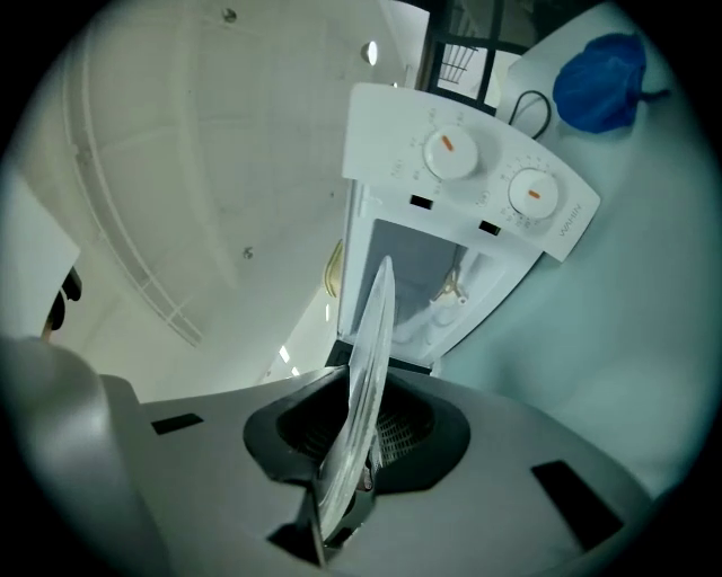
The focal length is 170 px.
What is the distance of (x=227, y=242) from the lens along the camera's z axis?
7.494ft

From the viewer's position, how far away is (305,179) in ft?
10.494

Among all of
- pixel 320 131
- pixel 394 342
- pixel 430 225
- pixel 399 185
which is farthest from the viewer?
pixel 320 131

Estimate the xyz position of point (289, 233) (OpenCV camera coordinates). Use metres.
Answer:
(-1.522, -1.082, 3.424)

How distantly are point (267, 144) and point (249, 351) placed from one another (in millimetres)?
3472

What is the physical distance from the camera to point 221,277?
2.365 metres

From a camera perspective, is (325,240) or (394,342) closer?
(394,342)

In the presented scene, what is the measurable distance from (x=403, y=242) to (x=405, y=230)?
0.131 ft

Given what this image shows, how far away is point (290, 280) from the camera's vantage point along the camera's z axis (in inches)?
128.05

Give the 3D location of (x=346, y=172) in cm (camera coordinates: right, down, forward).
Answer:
(-1.2, -10.2, 14.0)

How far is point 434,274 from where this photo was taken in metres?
0.490

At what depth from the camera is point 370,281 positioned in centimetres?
27.1

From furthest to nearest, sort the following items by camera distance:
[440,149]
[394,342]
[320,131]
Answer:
[320,131], [394,342], [440,149]

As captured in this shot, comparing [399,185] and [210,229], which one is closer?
[399,185]

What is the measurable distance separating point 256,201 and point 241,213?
342 millimetres

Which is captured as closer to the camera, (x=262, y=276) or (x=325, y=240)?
(x=262, y=276)

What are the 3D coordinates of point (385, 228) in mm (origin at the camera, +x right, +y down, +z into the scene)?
(31, -71, 208)

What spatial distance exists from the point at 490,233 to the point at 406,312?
36.6 cm

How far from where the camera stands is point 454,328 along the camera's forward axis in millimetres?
276

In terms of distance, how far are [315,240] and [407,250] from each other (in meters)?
3.664

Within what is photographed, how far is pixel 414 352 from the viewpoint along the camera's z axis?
374mm

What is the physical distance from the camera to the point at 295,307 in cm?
308.9

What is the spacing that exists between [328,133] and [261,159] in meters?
1.947
